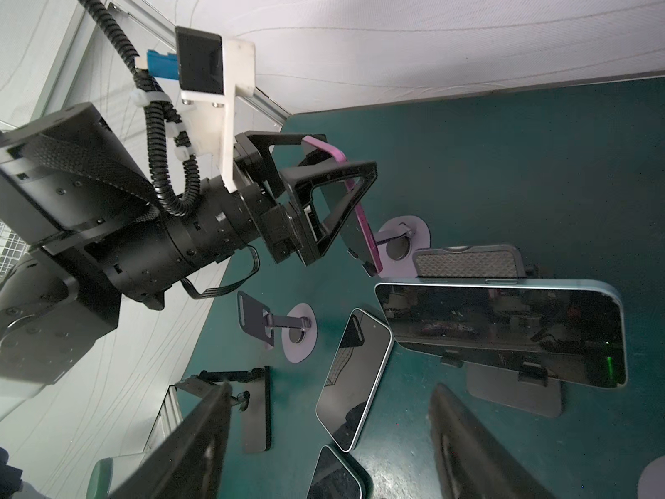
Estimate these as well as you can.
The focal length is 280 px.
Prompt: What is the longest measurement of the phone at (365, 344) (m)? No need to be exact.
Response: 0.15 metres, roughly.

